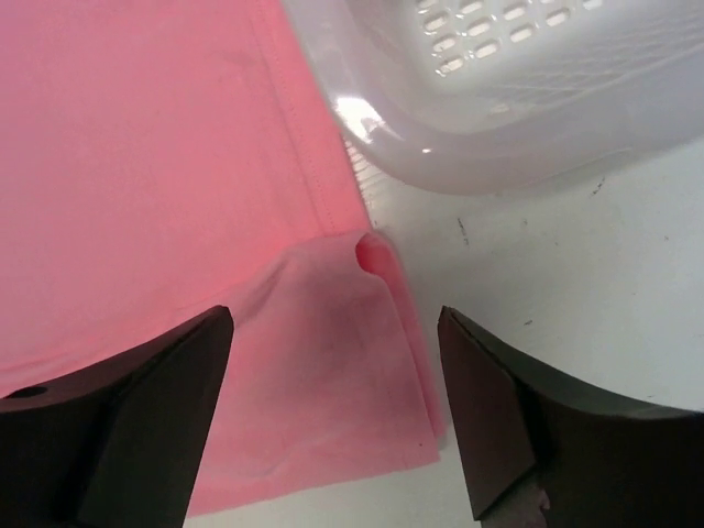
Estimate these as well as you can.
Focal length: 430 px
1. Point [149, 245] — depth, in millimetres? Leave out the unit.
217
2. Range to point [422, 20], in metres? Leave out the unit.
0.187
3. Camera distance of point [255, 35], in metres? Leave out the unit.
0.195
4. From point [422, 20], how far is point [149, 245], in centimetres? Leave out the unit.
16.8
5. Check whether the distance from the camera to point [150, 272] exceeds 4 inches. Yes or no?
Yes.
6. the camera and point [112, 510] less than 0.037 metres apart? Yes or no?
No.
